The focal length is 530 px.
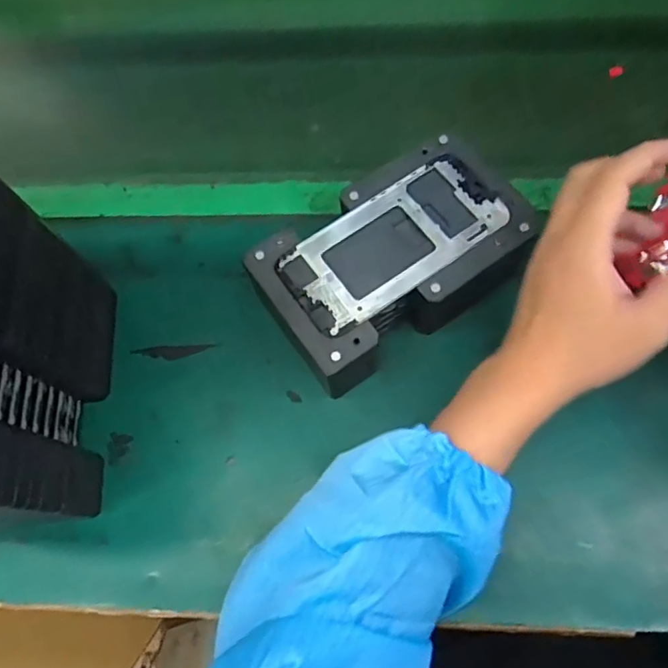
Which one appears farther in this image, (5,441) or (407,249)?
(407,249)

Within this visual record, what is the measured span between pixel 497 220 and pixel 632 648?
32.0 centimetres

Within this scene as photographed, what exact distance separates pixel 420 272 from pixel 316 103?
0.238 m

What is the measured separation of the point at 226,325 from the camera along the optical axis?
0.420 m

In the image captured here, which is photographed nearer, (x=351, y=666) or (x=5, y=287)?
(x=351, y=666)

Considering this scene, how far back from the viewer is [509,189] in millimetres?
374

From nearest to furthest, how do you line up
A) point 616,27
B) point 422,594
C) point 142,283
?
point 422,594
point 142,283
point 616,27

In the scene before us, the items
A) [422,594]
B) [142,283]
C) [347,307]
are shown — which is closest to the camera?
[422,594]

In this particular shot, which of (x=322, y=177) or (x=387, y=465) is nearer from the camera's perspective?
(x=387, y=465)

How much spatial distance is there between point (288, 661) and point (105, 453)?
0.695 ft

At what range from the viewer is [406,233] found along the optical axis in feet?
1.231

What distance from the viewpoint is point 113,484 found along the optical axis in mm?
377

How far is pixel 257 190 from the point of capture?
0.464 m

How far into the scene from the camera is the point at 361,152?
0.484 meters

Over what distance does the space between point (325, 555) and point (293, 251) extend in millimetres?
201

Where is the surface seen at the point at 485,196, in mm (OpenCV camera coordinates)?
(109, -99, 380)

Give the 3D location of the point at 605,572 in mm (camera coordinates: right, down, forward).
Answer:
(175, 153, 336)

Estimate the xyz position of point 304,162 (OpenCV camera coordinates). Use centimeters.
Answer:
(-2.8, -16.0, 49.4)

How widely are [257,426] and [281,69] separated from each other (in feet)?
1.139

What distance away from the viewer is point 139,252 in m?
0.446

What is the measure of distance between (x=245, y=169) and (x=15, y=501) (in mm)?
338

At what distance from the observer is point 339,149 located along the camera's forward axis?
492 millimetres

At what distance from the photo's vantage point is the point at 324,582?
0.894ft
